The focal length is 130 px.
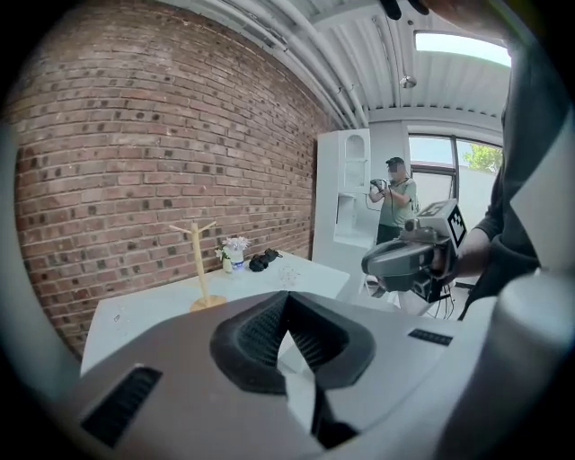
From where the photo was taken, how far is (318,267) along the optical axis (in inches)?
33.37

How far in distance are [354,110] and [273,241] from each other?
247.3 centimetres

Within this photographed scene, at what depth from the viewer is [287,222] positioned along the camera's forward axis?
1.244 m

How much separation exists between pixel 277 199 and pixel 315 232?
2.115 ft

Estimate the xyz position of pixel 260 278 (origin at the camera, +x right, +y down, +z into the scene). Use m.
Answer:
(-0.147, 0.281, 0.697)

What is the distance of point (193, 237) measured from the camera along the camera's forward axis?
0.380 metres

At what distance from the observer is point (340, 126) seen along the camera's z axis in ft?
6.714

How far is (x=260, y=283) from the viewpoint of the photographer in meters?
0.655

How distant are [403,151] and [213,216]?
2.905m

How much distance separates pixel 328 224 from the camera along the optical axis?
1411 mm

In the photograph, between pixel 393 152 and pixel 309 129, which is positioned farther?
pixel 393 152

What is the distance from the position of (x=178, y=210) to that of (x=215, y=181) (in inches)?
9.94

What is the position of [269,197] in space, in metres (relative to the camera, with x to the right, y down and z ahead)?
(-0.136, -0.233, 1.037)

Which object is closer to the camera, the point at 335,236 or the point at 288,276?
the point at 288,276

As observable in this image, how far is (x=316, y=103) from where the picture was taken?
1.377 m

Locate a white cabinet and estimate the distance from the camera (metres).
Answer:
(350, 188), 1.242 metres

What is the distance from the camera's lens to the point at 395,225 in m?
1.320

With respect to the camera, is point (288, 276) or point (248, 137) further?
point (248, 137)
